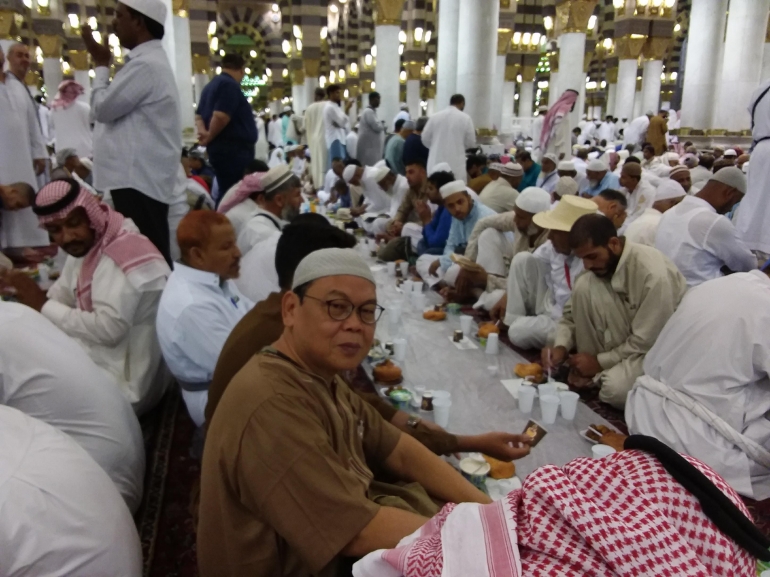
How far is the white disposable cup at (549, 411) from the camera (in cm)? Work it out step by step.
Edges: (549, 394), (549, 424)
True size ≈ 11.4 cm
Size in the image = 424 − 394 = 30 px
Focal length ≈ 640 px
Distance = focal length × true size ÷ size in the image = 640 × 11.4 ÷ 30 = 243.2 cm
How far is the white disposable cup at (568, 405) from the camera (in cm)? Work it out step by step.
Edges: (569, 390), (569, 420)
True size ≈ 11.6 cm
Size in the image = 420 − 390 = 30 px
Distance = focal length × true size ÷ size in the image = 640 × 11.6 ÷ 30 = 247.5 cm
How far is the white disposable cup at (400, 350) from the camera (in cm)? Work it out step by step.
Edges: (400, 337), (398, 362)
True size ≈ 11.2 cm
Size in the image = √((400 − 398)² + (362 − 337)²) = 25 px
Distance = focal length × true size ÷ size in the image = 640 × 11.2 ÷ 25 = 286.7 cm
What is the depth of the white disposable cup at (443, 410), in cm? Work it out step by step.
Edges: (446, 398), (442, 428)
True size ≈ 11.2 cm
Size in the image = √((446 − 442)² + (428 − 398)²) = 30 px
Distance = focal length × true size ÷ size in the image = 640 × 11.2 ÷ 30 = 238.9 cm
